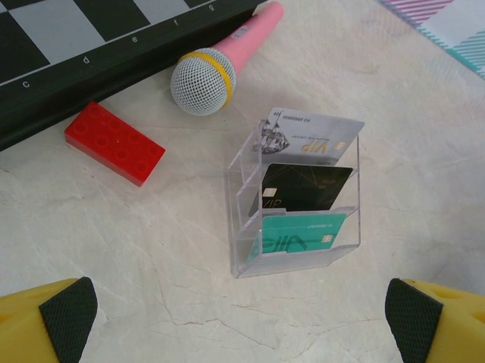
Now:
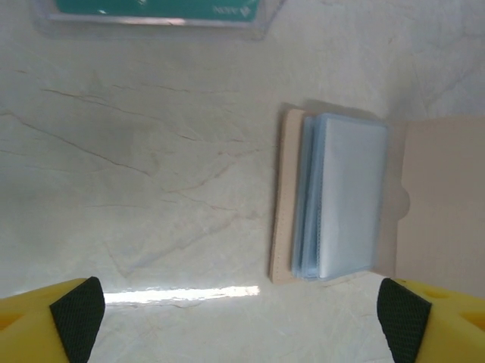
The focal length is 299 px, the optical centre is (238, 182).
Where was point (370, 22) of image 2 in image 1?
[380, 247]
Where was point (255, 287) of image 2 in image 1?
out of view
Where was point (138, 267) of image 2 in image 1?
out of view
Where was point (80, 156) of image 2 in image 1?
[244, 340]
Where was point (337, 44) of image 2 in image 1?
[364, 262]
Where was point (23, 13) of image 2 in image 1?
[229, 269]
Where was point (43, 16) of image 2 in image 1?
[236, 269]
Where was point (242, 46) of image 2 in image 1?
[318, 271]
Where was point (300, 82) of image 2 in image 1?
[347, 286]
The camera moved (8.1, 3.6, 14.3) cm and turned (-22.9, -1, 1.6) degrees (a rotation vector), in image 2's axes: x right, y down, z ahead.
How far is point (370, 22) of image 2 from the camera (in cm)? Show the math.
In image 1: (380, 247)
Lens distortion: small
Corrected for the turn = (380, 247) rotated by (22.9, 1, -1.6) degrees = (386, 122)
Shift in y = 122 − 22 = 100 px
Pixels from centre = 122 − 182 = -60 px
Depth = (focal length × move down − pixels from centre × move ahead) ÷ shift = (299 × 3.6 − (-60) × 14.3) ÷ 100 = (1076.4 − (-858)) ÷ 100 = 1934.4 ÷ 100 = 19.3 cm
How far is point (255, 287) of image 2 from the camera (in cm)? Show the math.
In image 1: out of view, so can't triangulate
Depth by eye ≈ 17.7 cm
